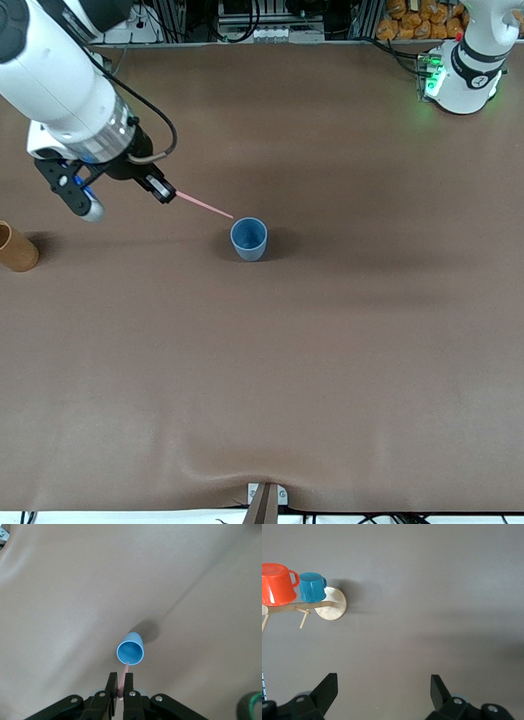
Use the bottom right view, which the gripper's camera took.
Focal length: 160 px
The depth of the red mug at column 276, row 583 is 31.9 cm.
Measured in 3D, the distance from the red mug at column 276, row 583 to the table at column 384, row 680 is 50.4 cm.
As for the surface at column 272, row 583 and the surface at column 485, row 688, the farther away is the surface at column 485, row 688.
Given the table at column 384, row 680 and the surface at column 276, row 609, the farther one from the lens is the table at column 384, row 680.
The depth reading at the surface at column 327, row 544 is 58.2 cm.
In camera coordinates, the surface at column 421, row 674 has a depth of 63.3 cm.
